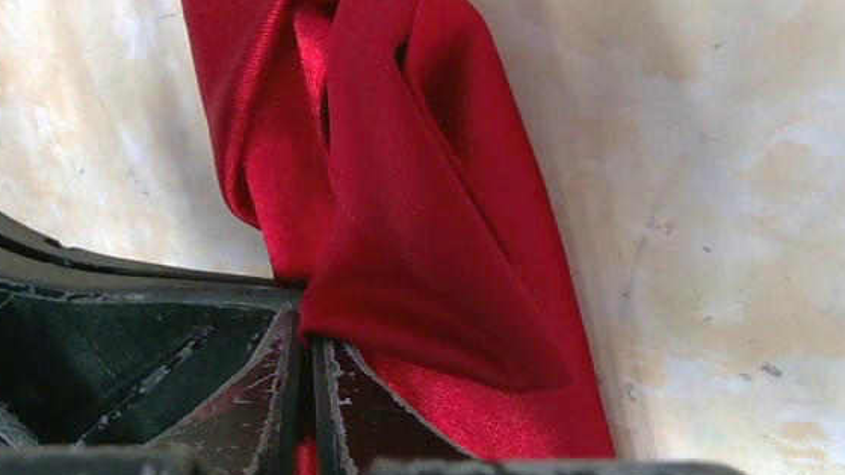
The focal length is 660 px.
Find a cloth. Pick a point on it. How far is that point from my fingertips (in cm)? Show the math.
Where the fingertips would meet: pixel (311, 323), depth ≈ 14.9 cm
Cloth: pixel (378, 174), depth ≈ 12.0 cm
Forward = object depth - fingertip depth = 12.0 - 14.9 = -2.9 cm
Right of the fingertips ≈ 1.3 cm
Down from the fingertips ≈ -3.1 cm
Straight-line distance = √(forward² + right² + down²) = √((-2.9)² + 1.3² + (-3.1)²) = 4.4 cm
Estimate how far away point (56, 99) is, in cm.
25.9
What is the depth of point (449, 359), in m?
0.123
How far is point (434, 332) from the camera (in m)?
0.122
